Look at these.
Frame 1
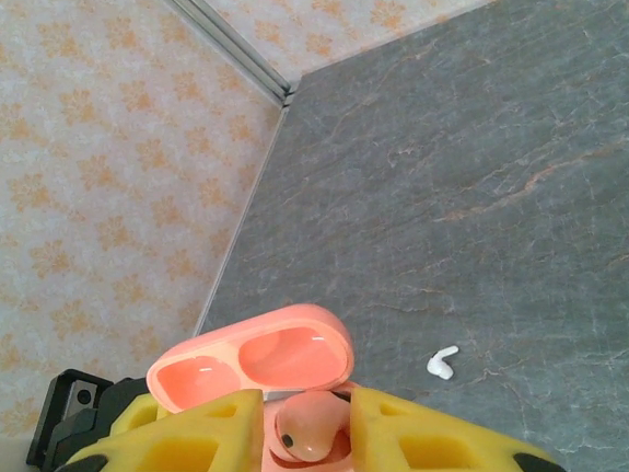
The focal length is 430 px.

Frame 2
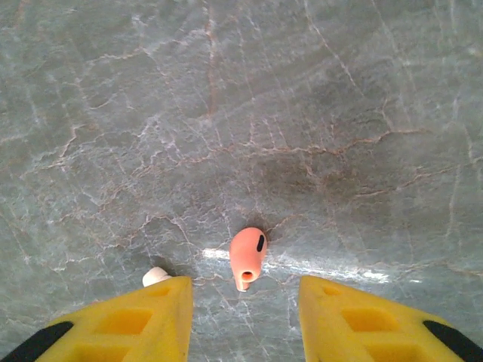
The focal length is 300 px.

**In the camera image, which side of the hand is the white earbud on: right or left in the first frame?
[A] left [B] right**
[B]

